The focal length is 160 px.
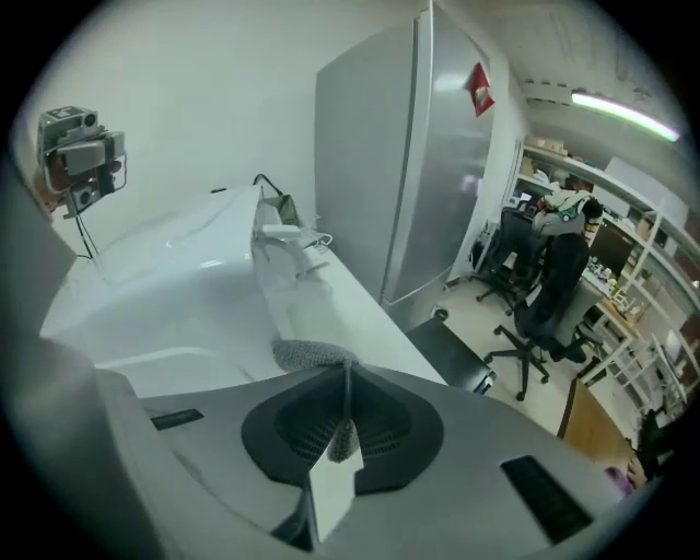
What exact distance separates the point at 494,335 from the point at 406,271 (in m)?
1.566

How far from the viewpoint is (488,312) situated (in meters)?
1.492

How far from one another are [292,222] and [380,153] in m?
0.499

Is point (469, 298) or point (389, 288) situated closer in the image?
point (389, 288)

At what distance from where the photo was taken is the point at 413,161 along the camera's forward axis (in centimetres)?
34.4

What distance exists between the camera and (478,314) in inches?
58.24

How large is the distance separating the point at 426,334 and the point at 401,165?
2.141 feet

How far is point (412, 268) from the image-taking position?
542 millimetres

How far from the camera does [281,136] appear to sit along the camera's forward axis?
65.1 cm

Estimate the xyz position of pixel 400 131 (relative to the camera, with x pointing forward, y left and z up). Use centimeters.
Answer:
(34.0, -13.7, 39.2)

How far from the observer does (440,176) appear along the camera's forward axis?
1.255 ft

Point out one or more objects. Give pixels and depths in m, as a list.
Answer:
- grey refrigerator (405,164): 0.374 m

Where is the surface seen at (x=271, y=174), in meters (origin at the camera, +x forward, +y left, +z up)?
(0.747, 0.412, 0.562)

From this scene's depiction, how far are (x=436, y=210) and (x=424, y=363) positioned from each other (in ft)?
1.426

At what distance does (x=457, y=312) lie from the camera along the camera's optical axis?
4.973ft

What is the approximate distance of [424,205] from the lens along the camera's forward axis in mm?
408
